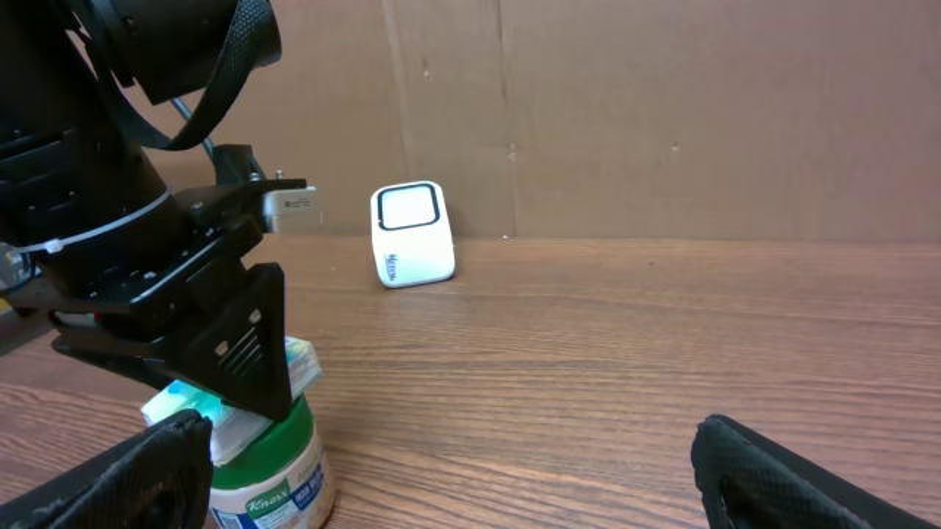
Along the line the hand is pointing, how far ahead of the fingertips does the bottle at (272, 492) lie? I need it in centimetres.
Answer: about 10.5 centimetres
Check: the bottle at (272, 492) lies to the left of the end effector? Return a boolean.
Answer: true
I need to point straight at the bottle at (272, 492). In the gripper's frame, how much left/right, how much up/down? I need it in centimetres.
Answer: left by 10.3 centimetres, down by 14.4 centimetres
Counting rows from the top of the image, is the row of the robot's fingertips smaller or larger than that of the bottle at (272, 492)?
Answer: smaller
